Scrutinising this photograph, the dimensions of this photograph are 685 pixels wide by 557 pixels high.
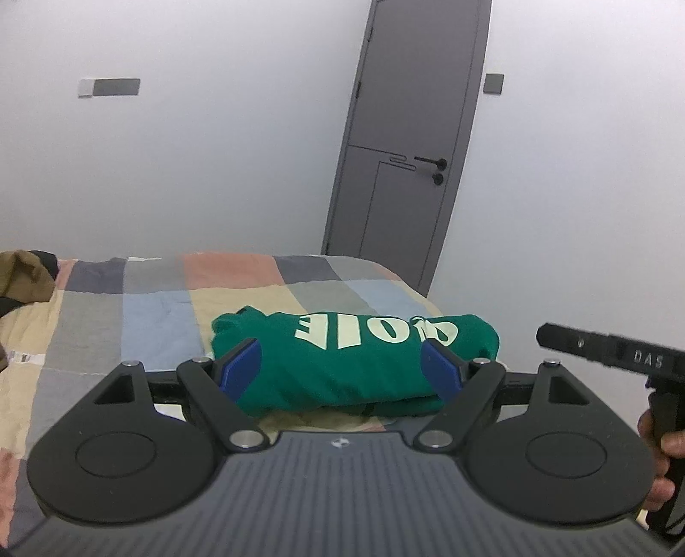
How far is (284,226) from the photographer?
202.4 cm

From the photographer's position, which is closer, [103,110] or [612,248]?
[612,248]

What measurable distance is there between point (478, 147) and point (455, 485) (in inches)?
55.84

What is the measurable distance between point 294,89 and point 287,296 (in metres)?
1.432

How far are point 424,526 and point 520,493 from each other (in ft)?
0.062

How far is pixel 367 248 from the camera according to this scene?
1843mm

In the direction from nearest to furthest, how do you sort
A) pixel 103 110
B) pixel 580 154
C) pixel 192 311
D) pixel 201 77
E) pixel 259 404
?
1. pixel 259 404
2. pixel 192 311
3. pixel 580 154
4. pixel 103 110
5. pixel 201 77

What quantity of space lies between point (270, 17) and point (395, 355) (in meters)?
1.882

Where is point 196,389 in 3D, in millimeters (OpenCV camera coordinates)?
(-42, 33, 80)

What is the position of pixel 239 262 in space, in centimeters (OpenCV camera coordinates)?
(-30.7, -3.5, 89.4)

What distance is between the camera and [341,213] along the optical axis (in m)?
2.027

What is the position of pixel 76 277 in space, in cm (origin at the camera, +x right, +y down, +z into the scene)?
(-71.3, 0.9, 62.6)

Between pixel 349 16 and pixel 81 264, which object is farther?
pixel 349 16

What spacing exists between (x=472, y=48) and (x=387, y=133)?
68.2 cm

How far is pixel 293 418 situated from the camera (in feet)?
1.485

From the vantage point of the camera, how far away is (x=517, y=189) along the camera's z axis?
109.0 centimetres

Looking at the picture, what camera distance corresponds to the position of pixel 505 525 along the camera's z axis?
0.035 m

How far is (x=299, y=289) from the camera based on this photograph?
855 millimetres

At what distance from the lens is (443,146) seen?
53.49 inches

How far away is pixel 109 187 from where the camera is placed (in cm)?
131.2

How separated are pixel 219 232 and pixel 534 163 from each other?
1.682 metres

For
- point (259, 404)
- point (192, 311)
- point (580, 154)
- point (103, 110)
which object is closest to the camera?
point (259, 404)
